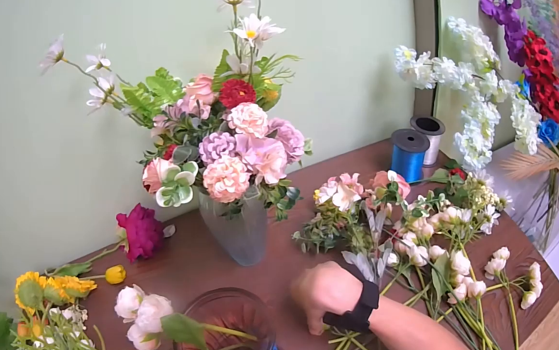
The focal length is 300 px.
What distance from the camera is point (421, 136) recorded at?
60.9 cm

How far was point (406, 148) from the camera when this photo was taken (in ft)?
1.89

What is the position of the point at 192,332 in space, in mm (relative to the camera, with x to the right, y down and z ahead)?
(-66, 122, 199)

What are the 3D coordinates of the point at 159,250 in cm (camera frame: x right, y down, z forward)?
(-26.0, 16.1, 59.3)

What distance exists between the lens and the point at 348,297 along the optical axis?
1.019 ft

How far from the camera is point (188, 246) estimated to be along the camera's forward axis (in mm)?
601

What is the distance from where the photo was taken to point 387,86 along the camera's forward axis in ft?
2.33

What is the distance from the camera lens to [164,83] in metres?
0.37

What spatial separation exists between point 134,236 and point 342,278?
0.45 metres

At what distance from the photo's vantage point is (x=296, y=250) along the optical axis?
1.779ft

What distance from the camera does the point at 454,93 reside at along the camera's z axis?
2.387 feet

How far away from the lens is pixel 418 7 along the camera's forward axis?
1.934ft

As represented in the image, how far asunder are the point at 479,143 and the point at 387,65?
0.29 m

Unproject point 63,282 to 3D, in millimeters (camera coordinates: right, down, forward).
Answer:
(-461, 219, 479)
